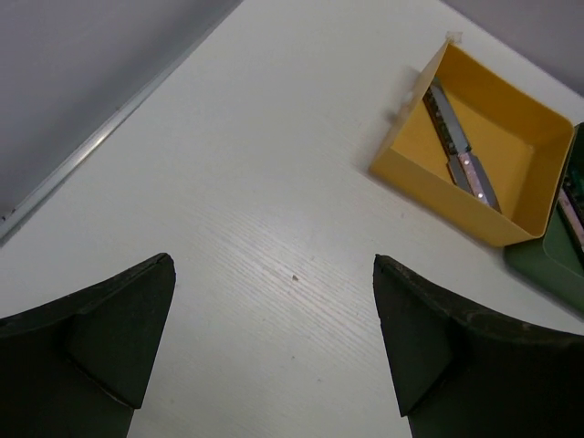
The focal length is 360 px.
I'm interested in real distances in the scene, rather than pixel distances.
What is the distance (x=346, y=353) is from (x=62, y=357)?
12.95 inches

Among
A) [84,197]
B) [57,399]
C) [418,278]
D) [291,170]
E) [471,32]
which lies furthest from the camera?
[471,32]

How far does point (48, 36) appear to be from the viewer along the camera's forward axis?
315 millimetres

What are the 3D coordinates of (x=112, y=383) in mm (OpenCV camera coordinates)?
(-48, 45, 98)

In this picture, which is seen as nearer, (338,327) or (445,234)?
(338,327)

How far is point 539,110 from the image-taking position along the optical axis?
45.6cm

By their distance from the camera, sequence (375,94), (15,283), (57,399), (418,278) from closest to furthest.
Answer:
1. (57,399)
2. (418,278)
3. (15,283)
4. (375,94)

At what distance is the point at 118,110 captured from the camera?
40.8 centimetres

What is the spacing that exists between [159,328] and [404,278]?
8.9cm

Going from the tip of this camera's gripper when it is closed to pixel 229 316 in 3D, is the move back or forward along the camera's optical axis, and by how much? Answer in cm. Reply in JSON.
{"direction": "forward", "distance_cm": 20.7}

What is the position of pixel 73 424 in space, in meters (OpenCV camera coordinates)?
(-0.049, 0.047, 0.082)

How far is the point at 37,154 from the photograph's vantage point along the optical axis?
14.73 inches

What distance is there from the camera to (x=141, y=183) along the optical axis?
0.378 m

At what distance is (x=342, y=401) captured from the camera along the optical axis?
13.91 inches

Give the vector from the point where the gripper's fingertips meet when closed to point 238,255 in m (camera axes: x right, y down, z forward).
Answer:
(-0.043, 0.017, 0.226)

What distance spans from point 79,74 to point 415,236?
1.347 feet

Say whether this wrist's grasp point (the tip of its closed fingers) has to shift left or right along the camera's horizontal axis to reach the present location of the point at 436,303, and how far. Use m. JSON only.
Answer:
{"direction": "right", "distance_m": 0.044}

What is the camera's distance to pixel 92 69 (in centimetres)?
38.2

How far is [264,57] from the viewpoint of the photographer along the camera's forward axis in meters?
0.455

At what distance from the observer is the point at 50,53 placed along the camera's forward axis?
0.327m

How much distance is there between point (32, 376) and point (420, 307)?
0.089 m

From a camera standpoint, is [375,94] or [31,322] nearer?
[31,322]

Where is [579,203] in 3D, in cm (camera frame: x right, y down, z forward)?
(39.0, -2.6, 46.9)

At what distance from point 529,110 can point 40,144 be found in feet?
1.927

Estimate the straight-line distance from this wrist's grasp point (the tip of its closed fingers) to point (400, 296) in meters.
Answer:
0.056

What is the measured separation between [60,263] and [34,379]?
0.320 m
